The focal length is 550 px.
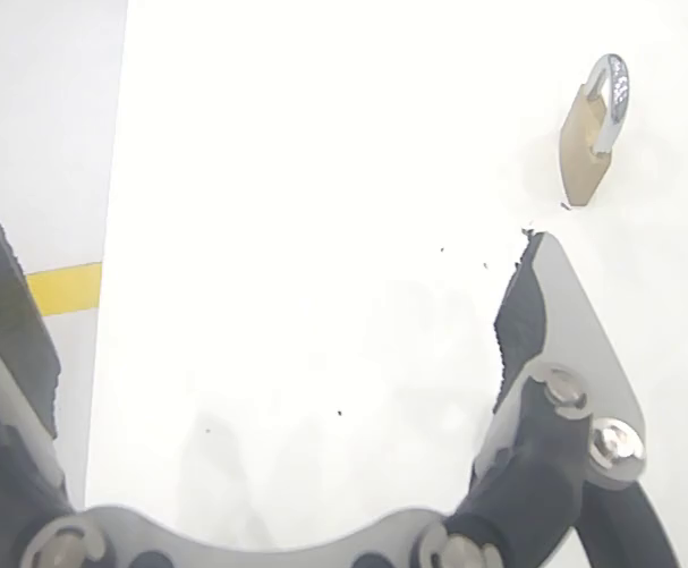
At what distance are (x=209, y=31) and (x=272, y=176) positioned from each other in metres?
0.13

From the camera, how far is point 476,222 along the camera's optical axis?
0.26 meters

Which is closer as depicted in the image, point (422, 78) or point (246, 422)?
point (246, 422)

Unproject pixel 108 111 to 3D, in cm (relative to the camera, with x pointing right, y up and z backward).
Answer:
(-57.0, 41.4, -121.6)

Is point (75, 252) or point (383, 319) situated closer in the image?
point (383, 319)

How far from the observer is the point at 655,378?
0.23 m

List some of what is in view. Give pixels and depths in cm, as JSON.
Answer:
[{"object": "padlock", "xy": [594, 140], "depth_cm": 23.6}]

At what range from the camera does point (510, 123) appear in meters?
0.28

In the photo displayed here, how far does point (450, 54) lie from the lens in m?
0.31

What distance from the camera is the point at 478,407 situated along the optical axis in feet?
0.75

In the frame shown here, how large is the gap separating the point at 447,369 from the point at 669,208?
12.5cm

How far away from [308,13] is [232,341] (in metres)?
0.22

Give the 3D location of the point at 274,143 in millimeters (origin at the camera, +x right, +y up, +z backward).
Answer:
(-38, 77, -293)

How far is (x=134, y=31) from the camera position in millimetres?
344

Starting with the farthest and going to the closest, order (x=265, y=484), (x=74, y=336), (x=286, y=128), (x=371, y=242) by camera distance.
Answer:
(x=74, y=336) > (x=286, y=128) > (x=371, y=242) > (x=265, y=484)

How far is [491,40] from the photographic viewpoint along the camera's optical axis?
30.8 centimetres

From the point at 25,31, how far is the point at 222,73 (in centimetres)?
151.8

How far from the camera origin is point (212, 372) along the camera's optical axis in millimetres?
244
